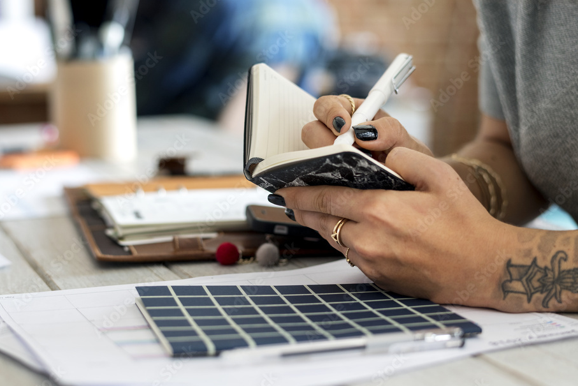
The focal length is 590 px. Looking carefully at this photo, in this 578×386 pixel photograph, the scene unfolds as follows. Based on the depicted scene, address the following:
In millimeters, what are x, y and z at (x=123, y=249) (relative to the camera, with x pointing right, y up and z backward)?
(-189, -64, -673)

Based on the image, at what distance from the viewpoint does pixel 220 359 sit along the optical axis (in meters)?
0.41

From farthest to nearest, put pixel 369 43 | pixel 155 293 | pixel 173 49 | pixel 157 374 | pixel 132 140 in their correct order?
pixel 369 43 > pixel 173 49 > pixel 132 140 > pixel 155 293 > pixel 157 374

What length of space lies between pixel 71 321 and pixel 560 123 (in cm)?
61

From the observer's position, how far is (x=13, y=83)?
282 cm

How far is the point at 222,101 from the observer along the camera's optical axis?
2.40m

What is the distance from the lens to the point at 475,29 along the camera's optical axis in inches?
146

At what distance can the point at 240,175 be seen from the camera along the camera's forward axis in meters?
1.10

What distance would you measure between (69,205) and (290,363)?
624 mm

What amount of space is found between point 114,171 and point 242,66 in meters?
1.33

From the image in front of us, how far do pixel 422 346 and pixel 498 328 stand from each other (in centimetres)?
9

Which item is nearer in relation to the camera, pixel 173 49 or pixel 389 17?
pixel 173 49

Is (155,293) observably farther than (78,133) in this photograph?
No

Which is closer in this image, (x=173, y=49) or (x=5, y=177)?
(x=5, y=177)

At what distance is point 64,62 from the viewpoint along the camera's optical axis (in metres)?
1.25

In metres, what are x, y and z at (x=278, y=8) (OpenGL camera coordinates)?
(-0.04, 0.76, -2.45)

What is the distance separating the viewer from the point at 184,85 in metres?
2.56

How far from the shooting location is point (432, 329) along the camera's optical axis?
1.46ft

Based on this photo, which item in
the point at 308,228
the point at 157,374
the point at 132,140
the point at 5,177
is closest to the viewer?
the point at 157,374

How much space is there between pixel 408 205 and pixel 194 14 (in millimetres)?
2160

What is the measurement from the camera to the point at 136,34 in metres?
2.72

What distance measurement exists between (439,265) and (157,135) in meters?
1.22

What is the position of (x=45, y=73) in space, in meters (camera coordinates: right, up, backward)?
(-1.22, 0.60, -2.96)
